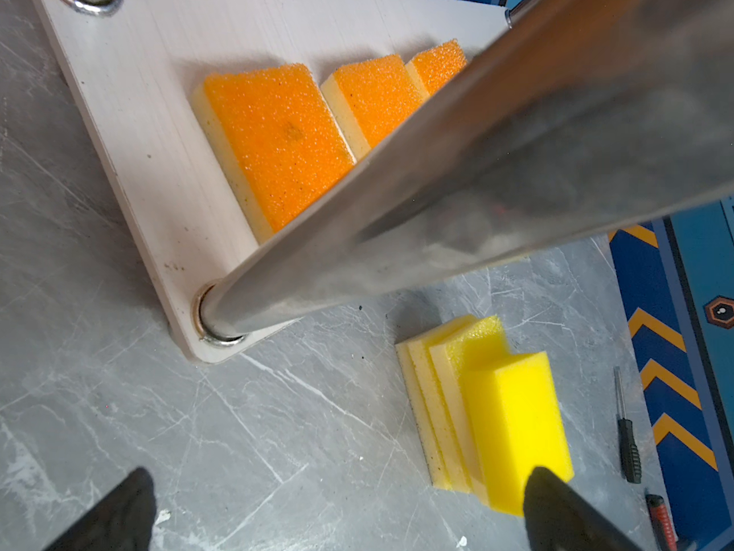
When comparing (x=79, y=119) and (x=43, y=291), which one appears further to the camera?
(x=79, y=119)

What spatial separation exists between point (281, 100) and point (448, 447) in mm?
265

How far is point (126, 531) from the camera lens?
77 millimetres

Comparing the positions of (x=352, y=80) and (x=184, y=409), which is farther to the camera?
(x=352, y=80)

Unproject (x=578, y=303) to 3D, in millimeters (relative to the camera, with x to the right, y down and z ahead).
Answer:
(304, 38, 574)

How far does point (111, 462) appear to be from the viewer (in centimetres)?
19.4

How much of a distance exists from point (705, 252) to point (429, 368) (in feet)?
2.01

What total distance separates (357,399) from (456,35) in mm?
342

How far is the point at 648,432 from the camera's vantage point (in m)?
0.62

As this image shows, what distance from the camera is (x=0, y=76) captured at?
19.7 centimetres

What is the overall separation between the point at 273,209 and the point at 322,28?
157 millimetres

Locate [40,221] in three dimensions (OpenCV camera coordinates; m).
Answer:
(-0.176, -0.027, 0.196)

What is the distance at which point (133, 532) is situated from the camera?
8.0 cm

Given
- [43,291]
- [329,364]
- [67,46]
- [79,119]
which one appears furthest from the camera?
[329,364]

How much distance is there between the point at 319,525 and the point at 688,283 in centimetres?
71.0

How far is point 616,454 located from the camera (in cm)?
54.4

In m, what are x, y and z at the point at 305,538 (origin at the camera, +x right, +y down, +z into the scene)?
(-0.041, 0.162, 0.252)

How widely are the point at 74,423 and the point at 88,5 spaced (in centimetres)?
19.1

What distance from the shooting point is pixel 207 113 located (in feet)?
0.62

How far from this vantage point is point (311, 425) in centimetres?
27.2

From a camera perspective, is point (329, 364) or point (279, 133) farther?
point (329, 364)

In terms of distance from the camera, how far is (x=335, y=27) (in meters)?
0.28

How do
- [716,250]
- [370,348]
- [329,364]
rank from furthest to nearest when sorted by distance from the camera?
1. [716,250]
2. [370,348]
3. [329,364]
